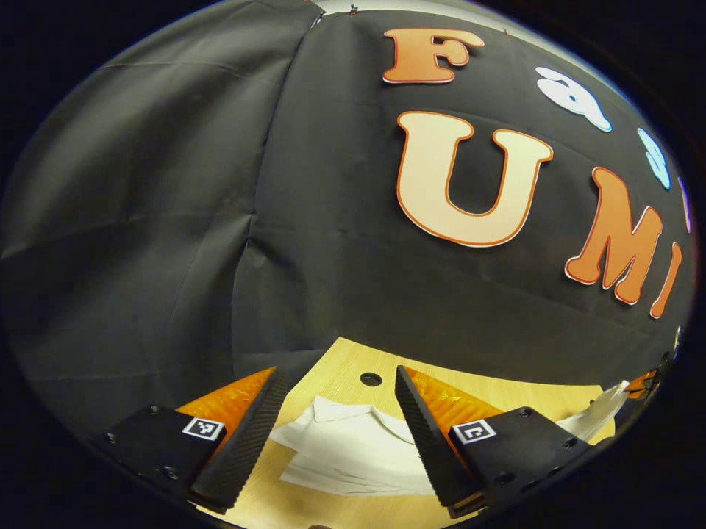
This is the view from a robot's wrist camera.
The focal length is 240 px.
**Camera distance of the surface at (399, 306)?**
22.3 inches.

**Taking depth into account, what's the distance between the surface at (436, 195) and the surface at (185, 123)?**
21.1 inches.

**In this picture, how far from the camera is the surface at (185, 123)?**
11.1 inches.

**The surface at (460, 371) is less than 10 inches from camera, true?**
Nope.

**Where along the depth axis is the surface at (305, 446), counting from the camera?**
11.8 inches.

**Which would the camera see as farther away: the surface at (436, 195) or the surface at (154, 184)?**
The surface at (436, 195).

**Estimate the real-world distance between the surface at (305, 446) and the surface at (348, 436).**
3.5 inches.

